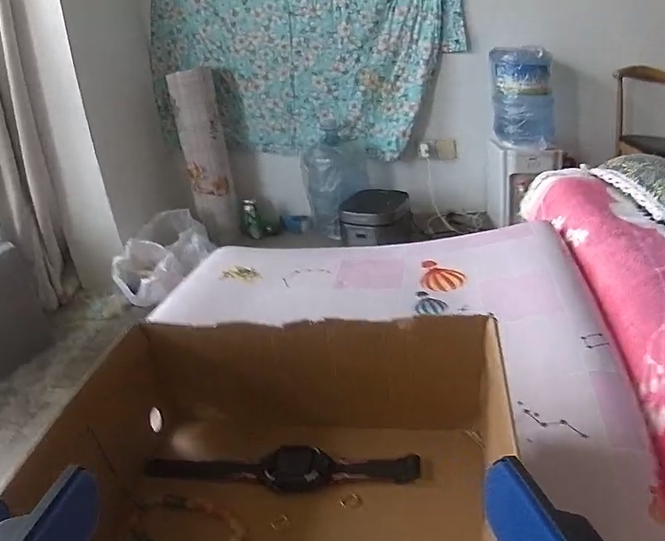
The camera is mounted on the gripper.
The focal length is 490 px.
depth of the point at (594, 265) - 1.9 feet
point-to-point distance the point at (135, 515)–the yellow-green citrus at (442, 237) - not in view
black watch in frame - true
